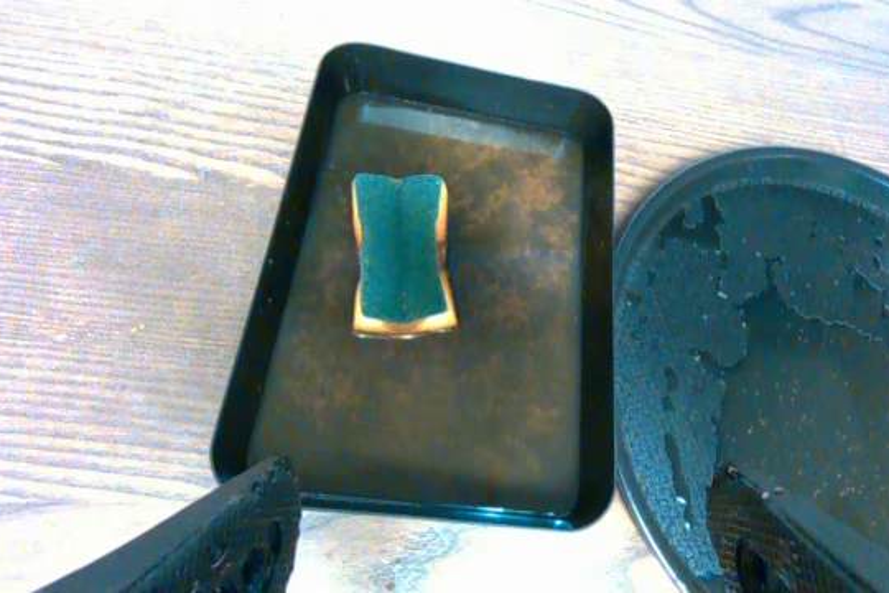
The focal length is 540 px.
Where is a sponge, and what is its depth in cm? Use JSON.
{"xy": [404, 297], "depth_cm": 28.4}
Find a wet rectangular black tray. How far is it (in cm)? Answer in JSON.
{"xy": [446, 425], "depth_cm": 29.1}
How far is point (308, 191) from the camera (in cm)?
31.9
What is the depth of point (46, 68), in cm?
32.5
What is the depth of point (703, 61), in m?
0.448
